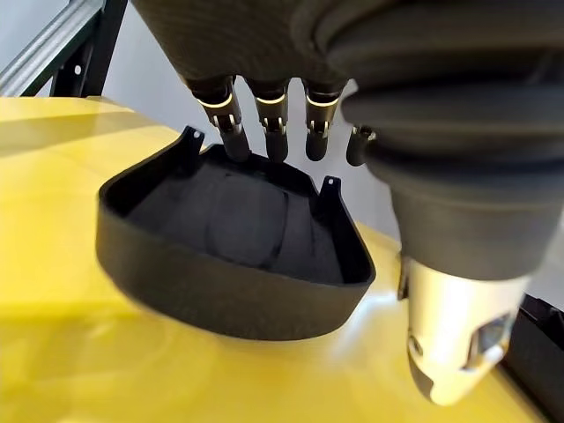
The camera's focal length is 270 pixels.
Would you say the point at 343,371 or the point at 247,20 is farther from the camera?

the point at 343,371

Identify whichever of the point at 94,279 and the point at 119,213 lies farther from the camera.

the point at 119,213

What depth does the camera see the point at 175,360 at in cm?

10.6 centimeters

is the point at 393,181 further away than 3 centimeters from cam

yes

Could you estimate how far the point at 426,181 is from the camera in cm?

5.2 centimeters

